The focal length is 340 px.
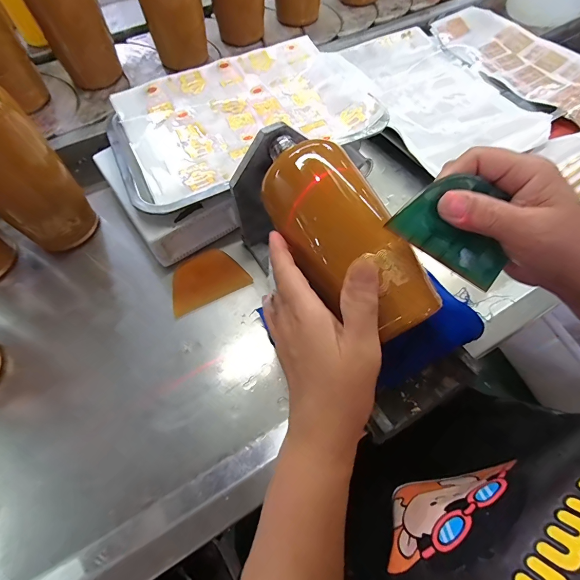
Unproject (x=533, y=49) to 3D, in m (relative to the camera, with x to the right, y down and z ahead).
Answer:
(0.388, -0.384, 0.541)

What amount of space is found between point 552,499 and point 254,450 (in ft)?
0.658

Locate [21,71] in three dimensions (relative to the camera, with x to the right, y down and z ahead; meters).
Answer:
(-0.353, -0.287, 0.445)

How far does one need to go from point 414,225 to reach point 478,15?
61.1 cm

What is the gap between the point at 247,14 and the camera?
0.519 metres

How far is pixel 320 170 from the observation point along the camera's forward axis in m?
0.271

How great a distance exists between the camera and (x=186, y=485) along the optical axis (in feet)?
0.907

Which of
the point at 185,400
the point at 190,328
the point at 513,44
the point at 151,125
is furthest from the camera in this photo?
the point at 513,44

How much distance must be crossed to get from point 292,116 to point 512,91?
360 mm

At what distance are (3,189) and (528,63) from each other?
0.731 m

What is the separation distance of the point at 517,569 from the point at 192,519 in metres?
0.213

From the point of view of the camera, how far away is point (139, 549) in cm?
25.1

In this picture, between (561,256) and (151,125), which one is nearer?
(561,256)

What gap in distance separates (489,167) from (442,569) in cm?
23.5

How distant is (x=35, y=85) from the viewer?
1.520 ft

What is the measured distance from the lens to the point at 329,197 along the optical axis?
26.5cm

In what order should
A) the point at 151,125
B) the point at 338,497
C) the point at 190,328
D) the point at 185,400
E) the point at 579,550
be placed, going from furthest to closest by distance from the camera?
the point at 151,125, the point at 190,328, the point at 185,400, the point at 338,497, the point at 579,550

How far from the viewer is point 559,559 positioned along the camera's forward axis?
0.500 feet

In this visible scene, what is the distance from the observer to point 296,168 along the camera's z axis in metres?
0.277

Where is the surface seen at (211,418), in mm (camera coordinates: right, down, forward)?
(-69, 114, 300)

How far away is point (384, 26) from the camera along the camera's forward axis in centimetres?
56.6

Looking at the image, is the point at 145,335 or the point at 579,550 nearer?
the point at 579,550

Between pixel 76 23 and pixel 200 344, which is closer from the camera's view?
pixel 200 344
